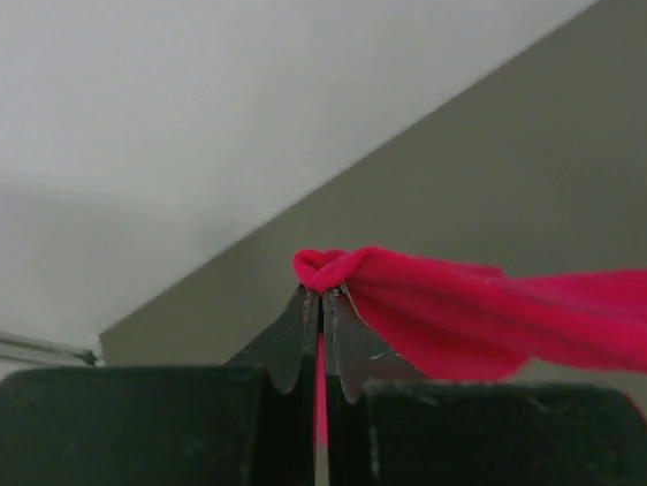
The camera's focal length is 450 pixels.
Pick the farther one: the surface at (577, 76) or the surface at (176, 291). surface at (176, 291)
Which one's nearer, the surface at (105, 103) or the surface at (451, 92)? surface at (105, 103)
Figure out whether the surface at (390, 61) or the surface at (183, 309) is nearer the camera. surface at (390, 61)
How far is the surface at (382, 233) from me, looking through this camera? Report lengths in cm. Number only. 60.6
